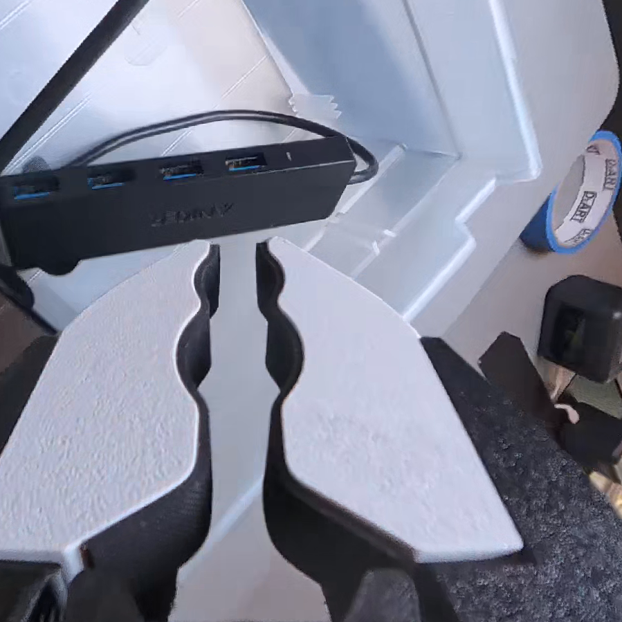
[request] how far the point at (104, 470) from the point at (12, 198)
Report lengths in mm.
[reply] 94 mm
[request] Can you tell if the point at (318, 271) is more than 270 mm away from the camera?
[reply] No
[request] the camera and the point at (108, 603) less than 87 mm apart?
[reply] Yes
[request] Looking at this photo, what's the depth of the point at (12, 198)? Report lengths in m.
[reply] Close to 0.133 m.
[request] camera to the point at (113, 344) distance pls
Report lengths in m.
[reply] About 0.090 m.
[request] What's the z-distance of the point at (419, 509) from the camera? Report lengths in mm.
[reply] It's roughly 71 mm from the lens.
